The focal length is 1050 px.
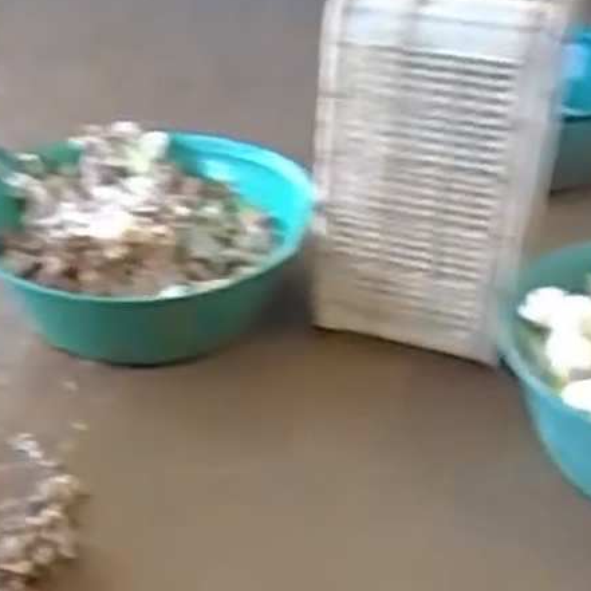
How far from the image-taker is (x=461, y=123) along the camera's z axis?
1.561 meters

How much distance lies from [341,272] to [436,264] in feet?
0.504

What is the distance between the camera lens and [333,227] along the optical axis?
66.75 inches

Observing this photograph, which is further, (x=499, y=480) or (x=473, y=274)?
(x=473, y=274)

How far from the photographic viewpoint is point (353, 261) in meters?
1.702

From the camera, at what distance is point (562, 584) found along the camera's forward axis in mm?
1367

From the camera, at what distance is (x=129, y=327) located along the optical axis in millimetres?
1565

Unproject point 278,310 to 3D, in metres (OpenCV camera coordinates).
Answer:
(-0.029, 0.025, 1.758)

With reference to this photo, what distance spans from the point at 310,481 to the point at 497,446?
27.8 cm

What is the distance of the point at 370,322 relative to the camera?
5.673 feet

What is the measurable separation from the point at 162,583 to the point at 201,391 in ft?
1.186

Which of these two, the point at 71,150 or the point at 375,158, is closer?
the point at 375,158

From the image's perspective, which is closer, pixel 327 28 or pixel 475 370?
pixel 327 28

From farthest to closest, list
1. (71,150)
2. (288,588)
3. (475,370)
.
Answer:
(71,150) > (475,370) > (288,588)

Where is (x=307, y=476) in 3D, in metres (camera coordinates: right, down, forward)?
(0.018, 0.262, 1.513)

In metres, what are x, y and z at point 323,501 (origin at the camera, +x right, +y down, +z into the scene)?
(0.040, 0.292, 1.477)

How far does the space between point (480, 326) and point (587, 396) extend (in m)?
0.313

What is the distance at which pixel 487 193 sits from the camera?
1592 millimetres

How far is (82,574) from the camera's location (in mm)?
1266

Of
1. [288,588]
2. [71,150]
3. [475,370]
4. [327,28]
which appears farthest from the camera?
[71,150]

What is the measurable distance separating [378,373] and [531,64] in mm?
518

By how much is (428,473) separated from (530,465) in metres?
0.142

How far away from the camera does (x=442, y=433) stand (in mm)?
1572
